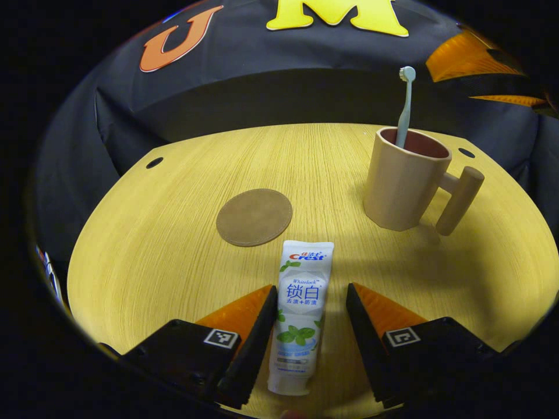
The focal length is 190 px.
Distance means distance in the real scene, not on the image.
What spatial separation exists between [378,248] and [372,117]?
40.5cm

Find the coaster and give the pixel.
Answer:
(254, 216)

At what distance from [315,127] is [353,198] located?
0.271 metres

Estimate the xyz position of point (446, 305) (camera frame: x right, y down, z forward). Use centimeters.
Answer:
(13.9, 9.6, 9.0)

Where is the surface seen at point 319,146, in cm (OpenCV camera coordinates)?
(6.7, -12.7, 30.9)

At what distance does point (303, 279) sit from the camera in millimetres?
128

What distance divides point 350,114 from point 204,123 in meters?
0.382

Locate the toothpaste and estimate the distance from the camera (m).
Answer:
(301, 313), 0.109 m

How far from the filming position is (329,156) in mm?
281

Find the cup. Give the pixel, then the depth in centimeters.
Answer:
[406,179], 12.1 centimeters

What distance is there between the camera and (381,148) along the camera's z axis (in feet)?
0.406

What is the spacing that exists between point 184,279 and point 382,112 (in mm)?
538

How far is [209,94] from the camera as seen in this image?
0.365 meters

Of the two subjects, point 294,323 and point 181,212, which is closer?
point 294,323

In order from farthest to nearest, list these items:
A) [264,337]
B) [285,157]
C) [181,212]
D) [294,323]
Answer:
[285,157], [181,212], [294,323], [264,337]

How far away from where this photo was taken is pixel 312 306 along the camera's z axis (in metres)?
0.112

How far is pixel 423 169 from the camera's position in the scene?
106 millimetres

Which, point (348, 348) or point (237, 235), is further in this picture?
point (237, 235)

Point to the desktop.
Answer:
[165, 256]

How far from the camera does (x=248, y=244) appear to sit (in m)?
0.179

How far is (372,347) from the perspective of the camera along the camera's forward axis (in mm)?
58
